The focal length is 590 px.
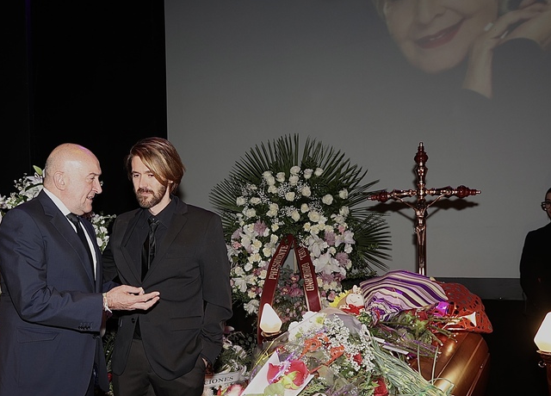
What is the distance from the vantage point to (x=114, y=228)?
8.69ft

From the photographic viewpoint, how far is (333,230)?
407 cm

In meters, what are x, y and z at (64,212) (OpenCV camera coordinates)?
(-0.80, 0.05, 2.16)

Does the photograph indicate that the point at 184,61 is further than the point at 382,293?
Yes

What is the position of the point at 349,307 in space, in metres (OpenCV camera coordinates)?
(0.24, 0.36, 1.98)

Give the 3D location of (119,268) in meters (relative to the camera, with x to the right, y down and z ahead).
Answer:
(-0.68, 0.30, 2.49)

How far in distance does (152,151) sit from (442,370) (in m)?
1.33

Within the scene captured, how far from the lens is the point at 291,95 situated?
5176 mm

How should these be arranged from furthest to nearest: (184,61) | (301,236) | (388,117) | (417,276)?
1. (184,61)
2. (388,117)
3. (301,236)
4. (417,276)

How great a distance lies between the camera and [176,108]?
18.7 feet

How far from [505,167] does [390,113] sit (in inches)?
36.9

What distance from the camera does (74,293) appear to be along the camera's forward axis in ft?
6.65

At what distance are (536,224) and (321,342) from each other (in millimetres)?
3275

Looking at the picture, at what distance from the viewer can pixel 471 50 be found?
4514 mm

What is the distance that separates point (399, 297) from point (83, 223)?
1.28m

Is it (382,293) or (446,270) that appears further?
(446,270)

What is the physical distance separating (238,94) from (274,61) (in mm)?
426

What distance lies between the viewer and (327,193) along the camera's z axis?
422 cm

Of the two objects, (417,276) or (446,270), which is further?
(446,270)

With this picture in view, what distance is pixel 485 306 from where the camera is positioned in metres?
4.22

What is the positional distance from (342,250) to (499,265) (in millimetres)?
1208

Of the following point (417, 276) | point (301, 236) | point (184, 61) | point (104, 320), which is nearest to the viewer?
point (104, 320)

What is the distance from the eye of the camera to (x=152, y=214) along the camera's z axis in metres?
2.53
